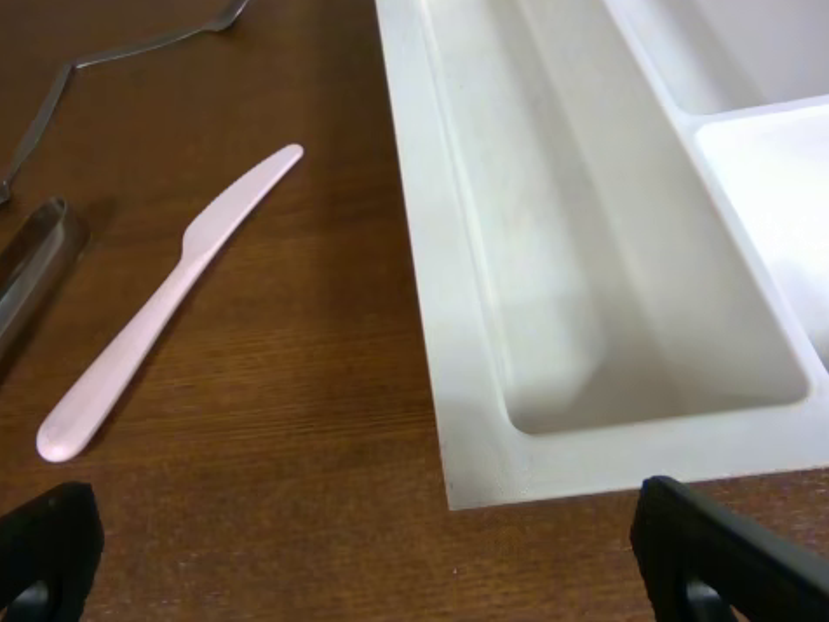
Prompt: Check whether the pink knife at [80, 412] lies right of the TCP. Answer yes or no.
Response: no

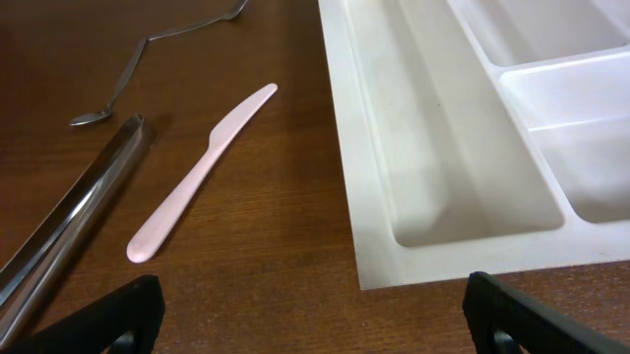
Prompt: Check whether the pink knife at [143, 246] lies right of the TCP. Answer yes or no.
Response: no

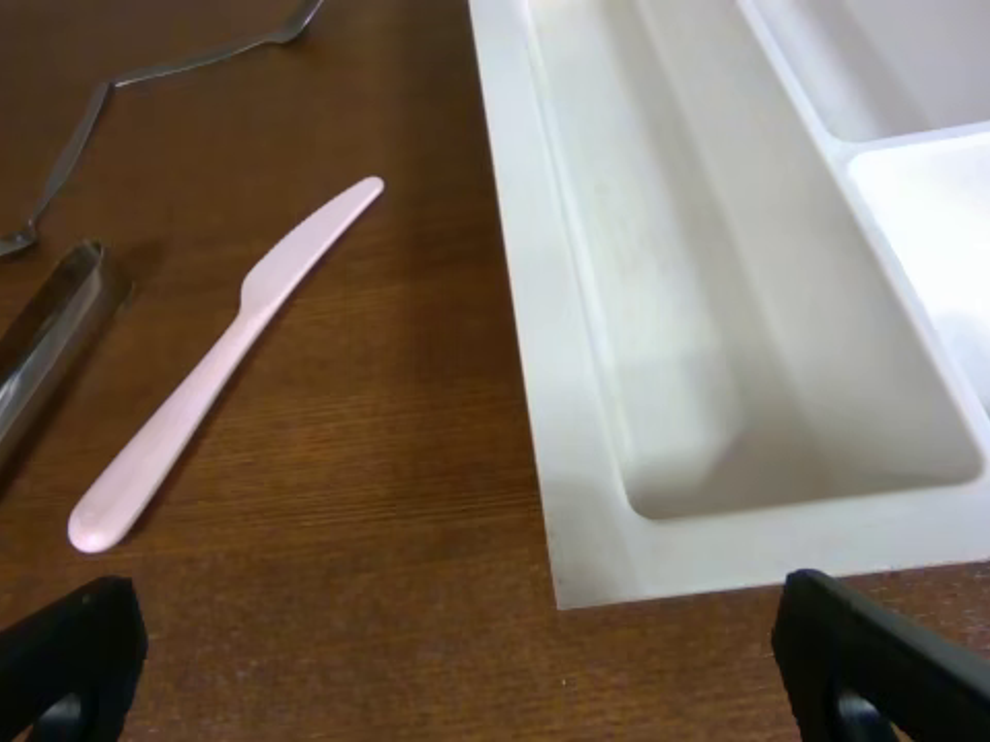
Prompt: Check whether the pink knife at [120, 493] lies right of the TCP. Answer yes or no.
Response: no

